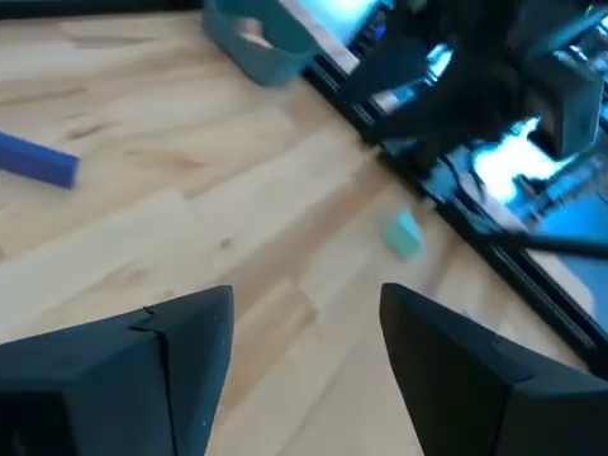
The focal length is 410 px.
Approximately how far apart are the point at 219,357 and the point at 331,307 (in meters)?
0.310

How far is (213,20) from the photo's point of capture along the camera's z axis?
0.521m

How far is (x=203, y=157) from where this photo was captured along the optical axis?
16.05 inches

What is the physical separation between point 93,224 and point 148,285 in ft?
0.212

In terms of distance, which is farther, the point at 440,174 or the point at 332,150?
the point at 440,174

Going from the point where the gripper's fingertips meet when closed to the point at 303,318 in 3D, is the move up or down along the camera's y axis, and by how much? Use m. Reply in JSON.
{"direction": "down", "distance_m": 0.060}

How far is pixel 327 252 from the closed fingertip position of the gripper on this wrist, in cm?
32.1

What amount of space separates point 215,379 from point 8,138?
0.289 metres

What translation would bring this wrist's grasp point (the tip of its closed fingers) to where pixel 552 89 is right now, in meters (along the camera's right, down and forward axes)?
(0.116, -0.085, 0.093)

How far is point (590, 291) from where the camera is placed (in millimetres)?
712

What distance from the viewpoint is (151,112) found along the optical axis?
1.324 ft

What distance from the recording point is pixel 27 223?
27.5cm

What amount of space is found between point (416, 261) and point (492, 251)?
0.150m

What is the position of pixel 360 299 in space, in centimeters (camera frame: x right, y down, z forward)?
(5.6, 7.2, 41.8)

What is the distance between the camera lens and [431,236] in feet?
1.828

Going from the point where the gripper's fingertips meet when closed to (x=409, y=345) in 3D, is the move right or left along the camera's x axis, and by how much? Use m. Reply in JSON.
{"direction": "right", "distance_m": 0.022}

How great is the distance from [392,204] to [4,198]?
42.8 cm

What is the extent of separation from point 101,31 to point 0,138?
21.7 centimetres

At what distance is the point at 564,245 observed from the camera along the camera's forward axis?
21.33 inches

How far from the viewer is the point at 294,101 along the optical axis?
561 mm

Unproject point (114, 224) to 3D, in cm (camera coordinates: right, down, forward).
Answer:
(-15.0, -0.3, 31.3)

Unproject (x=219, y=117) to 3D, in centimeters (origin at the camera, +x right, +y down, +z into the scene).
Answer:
(-9.6, -12.5, 45.8)

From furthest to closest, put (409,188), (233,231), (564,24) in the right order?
(409,188)
(233,231)
(564,24)

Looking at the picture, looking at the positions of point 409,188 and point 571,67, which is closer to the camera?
point 571,67

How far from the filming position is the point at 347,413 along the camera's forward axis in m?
0.335

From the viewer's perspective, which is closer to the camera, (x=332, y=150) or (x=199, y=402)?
(x=199, y=402)

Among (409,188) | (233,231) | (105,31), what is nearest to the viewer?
(233,231)
